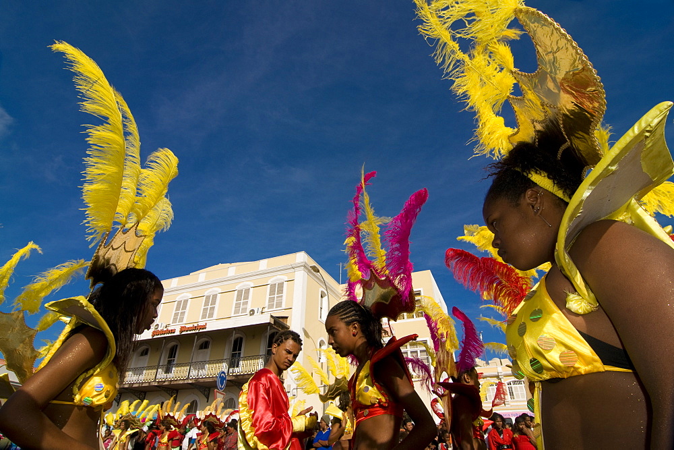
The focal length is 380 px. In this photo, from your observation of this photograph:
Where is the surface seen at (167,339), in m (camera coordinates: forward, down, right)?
(23.11, 6.99, -10.40)

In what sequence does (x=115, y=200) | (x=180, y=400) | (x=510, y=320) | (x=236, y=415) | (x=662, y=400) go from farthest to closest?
1. (x=180, y=400)
2. (x=236, y=415)
3. (x=115, y=200)
4. (x=510, y=320)
5. (x=662, y=400)

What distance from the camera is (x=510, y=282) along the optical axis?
12.5 feet

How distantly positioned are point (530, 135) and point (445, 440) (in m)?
9.12

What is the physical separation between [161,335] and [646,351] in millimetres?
25070

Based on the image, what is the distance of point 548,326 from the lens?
122cm

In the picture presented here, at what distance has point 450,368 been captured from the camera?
20.2 ft

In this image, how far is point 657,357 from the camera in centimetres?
91

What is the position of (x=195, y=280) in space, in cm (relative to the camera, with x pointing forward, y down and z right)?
(2561, 376, -960)

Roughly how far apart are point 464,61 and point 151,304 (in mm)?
2371

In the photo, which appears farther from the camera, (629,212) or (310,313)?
(310,313)

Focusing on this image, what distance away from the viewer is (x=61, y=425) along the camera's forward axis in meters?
1.97

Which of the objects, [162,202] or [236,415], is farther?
[236,415]

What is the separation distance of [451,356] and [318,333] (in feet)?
56.4

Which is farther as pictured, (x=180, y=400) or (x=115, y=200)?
(x=180, y=400)

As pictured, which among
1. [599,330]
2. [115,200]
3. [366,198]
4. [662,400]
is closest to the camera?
[662,400]

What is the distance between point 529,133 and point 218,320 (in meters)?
23.7

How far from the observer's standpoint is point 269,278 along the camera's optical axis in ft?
77.2

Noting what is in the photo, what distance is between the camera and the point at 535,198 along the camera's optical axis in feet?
4.90

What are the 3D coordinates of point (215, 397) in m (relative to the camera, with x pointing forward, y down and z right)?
(19.95, 9.10, -6.44)

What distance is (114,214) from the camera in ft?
8.61

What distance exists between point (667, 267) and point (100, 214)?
295 centimetres

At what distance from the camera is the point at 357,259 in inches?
135
